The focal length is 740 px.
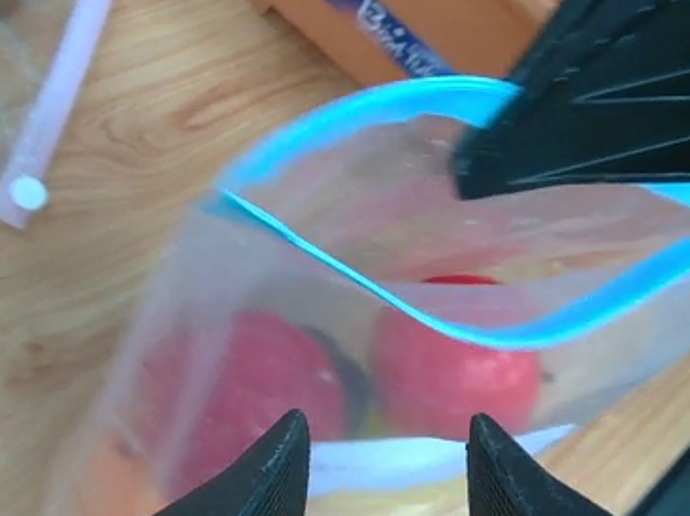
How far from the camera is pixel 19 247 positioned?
15.21 inches

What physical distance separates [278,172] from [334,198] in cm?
2.1

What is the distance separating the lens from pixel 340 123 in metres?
0.159

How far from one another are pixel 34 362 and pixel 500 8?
11.28 inches

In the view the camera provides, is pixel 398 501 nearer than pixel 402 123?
No

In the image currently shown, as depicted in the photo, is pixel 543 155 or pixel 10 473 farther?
pixel 10 473

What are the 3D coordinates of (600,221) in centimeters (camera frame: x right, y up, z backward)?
(7.1, 1.0, -20.3)

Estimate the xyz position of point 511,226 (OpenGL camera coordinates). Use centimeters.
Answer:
(4.7, 0.9, -20.5)

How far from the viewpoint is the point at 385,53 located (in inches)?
17.41

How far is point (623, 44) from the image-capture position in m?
0.163

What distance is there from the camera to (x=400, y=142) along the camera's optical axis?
17.4 cm

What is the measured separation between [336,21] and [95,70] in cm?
14.2

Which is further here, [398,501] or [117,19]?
[117,19]

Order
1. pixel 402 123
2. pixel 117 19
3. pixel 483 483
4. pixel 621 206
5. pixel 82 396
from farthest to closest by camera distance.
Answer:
pixel 117 19
pixel 82 396
pixel 621 206
pixel 402 123
pixel 483 483

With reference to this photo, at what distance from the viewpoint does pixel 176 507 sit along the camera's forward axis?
9.2cm

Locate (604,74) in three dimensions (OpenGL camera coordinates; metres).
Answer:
(0.060, 0.042, -0.169)

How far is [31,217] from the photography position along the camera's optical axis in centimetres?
39.4

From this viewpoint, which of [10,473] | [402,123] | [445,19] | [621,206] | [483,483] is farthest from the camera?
[445,19]

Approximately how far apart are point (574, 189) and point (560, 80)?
3.7 cm

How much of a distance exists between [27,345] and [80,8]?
0.587ft

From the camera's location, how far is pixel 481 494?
12.3 centimetres

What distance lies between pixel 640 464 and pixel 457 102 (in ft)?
1.281

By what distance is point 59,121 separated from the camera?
1.244 feet
